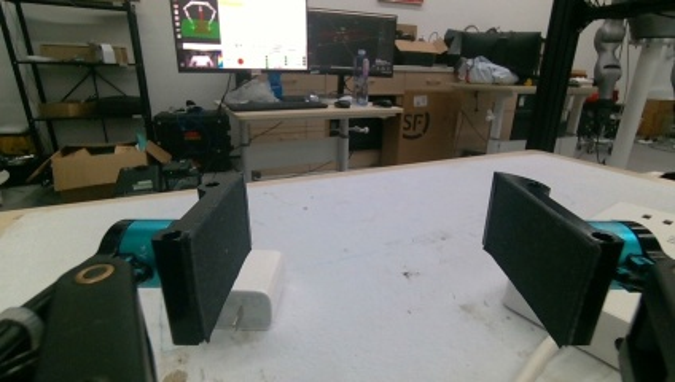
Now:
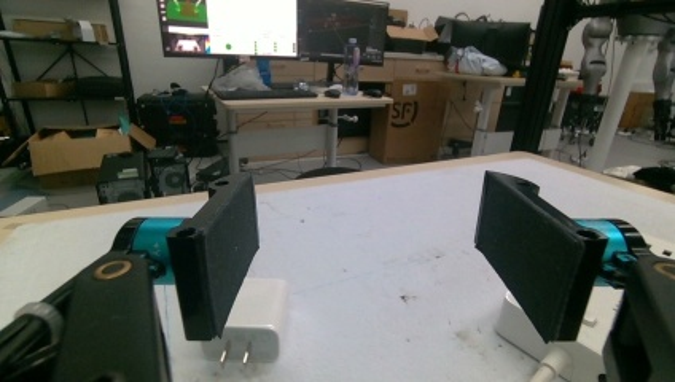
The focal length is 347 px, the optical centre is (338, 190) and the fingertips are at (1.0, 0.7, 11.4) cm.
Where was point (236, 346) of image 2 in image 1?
[226, 311]
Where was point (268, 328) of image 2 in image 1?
[260, 292]
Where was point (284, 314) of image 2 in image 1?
[279, 285]
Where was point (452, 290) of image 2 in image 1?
[458, 268]
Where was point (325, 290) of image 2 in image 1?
[325, 267]
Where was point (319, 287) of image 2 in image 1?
[318, 264]
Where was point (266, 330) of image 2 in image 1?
[258, 293]
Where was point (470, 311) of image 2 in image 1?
[476, 286]
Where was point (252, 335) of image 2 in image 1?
[243, 299]
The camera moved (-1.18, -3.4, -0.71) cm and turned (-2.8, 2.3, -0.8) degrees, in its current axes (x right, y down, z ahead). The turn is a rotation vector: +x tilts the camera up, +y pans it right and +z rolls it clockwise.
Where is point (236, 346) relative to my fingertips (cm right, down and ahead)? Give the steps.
Match in image 1: (226, 311)
Lens distortion: small
With the camera's turn undone = (226, 311) rotated by (2.8, -2.3, 0.8) degrees = (211, 292)
Disparity in y = 292 - 346 = -54 px
Pixels from centre = 292 - 190 = 102 px
Depth = (focal length × move down - pixels from centre × move ahead) / disparity = (347 × (-3.4) - 102 × (-0.71)) / (-54) = (-1179.8 - (-72.42)) / (-54) = -1107.38 / (-54) = 20.5 cm
Right of the camera = (x - centre x) × depth / focal length = (236 - 338) × 20.5 / 347 = -6.0 cm
Down from the camera = (y - centre y) × depth / focal length = (346 - 190) × 20.5 / 347 = 9.2 cm
From the fingertips = (right, down, depth) - fingertips = (-6.0, 9.2, 20.5) - (1.0, 0.7, 11.4) = (-7.0, 8.5, 9.1) cm
Would closing now pinch that exact spot? no
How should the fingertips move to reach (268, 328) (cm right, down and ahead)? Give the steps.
Match in image 1: (260, 292)
Lens distortion: small
With the camera's turn undone = (260, 292) rotated by (2.8, -2.3, 0.8) degrees = (245, 274)
Disparity in y = 274 - 328 = -54 px
Pixels from centre = 274 - 190 = 84 px
Depth = (focal length × move down - pixels from centre × move ahead) / disparity = (347 × (-3.4) - 84 × (-0.71)) / (-54) = (-1179.8 - (-59.64)) / (-54) = -1120.16 / (-54) = 20.7 cm
Right of the camera = (x - centre x) × depth / focal length = (268 - 338) × 20.7 / 347 = -4.2 cm
Down from the camera = (y - centre y) × depth / focal length = (328 - 190) × 20.7 / 347 = 8.2 cm
From the fingertips = (right, down, depth) - fingertips = (-4.2, 8.2, 20.7) - (1.0, 0.7, 11.4) = (-5.2, 7.5, 9.3) cm
Would closing now pinch that exact spot? no
